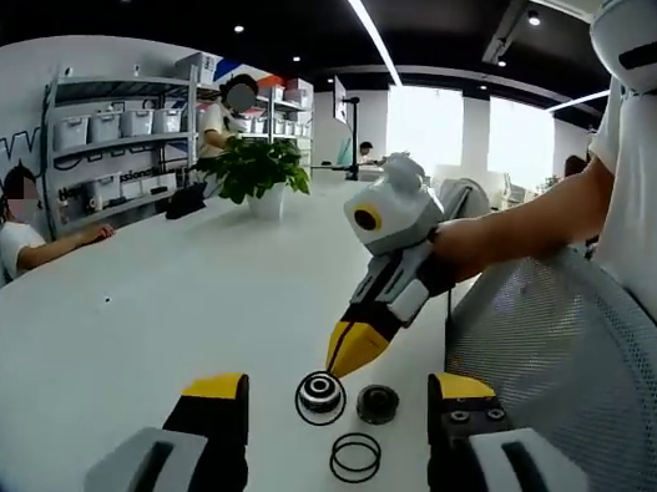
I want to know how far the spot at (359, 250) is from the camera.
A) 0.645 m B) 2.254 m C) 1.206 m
A
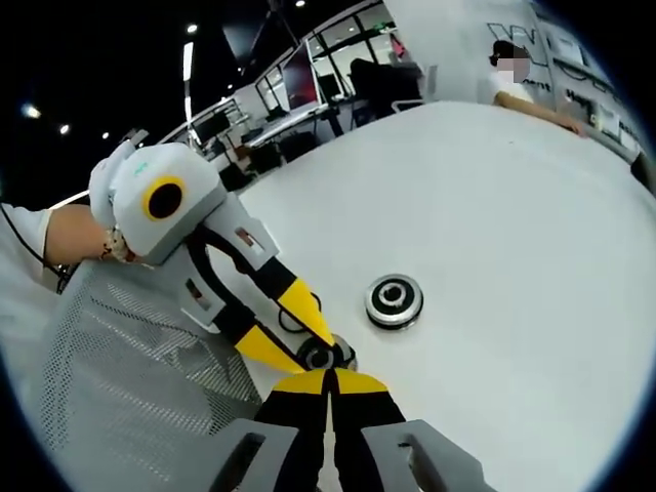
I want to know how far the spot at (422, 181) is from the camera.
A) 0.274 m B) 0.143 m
A
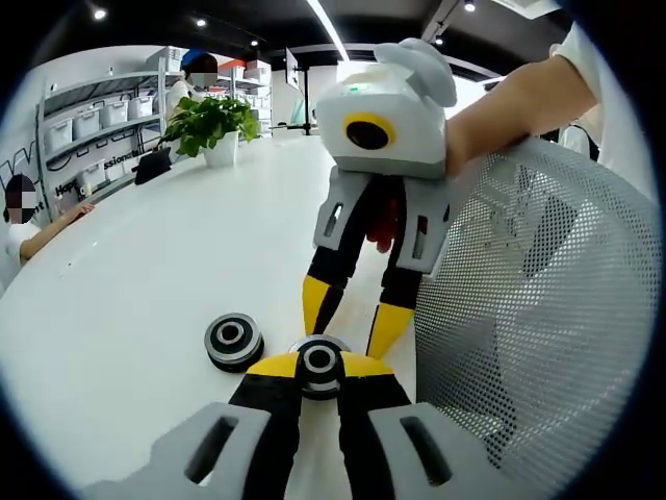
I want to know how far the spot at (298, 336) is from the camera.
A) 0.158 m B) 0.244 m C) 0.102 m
A
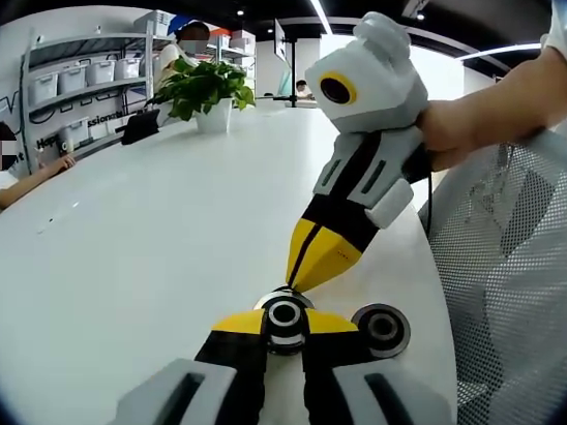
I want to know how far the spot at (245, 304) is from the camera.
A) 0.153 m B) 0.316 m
A
